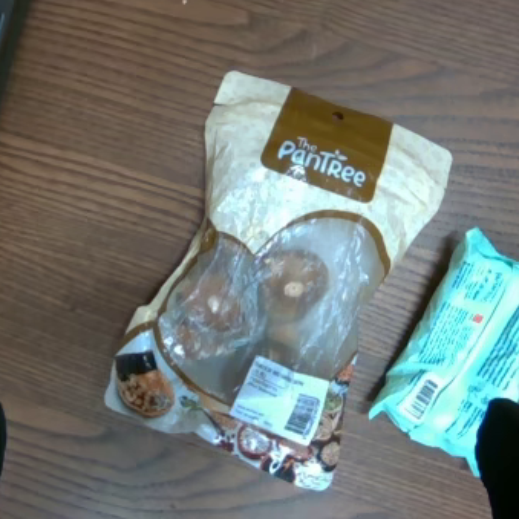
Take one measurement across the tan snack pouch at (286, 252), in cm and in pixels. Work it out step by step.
Real size ≈ 21.9 cm
Opposite edges: (212, 443), (344, 107)
Apparent size = √((344 - 212)² + (443 - 107)²) = 361 px
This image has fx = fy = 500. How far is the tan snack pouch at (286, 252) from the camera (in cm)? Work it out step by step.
Distance from the camera = focal length · real size / apparent size = 500 · 21.9 / 361 = 30.3 cm
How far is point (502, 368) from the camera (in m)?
0.282
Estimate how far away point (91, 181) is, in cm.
32.2
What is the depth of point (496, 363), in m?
0.284
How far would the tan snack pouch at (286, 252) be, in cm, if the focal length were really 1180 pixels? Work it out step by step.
Distance from the camera = focal length · real size / apparent size = 1180 · 21.9 / 361 = 71.6 cm
